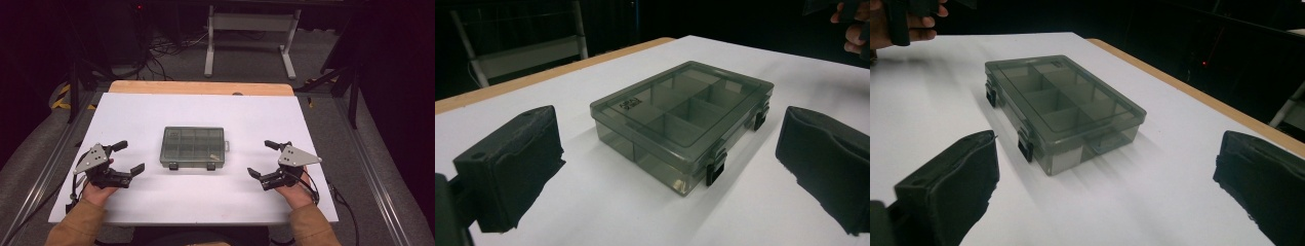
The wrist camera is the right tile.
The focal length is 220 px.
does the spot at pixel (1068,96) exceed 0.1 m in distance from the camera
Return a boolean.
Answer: True
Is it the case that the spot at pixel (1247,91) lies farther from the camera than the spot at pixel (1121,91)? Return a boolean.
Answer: True
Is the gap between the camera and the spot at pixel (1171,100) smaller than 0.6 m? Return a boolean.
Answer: True
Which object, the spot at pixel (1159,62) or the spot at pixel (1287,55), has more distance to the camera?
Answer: The spot at pixel (1159,62)
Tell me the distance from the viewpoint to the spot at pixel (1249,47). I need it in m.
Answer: ~1.44 m
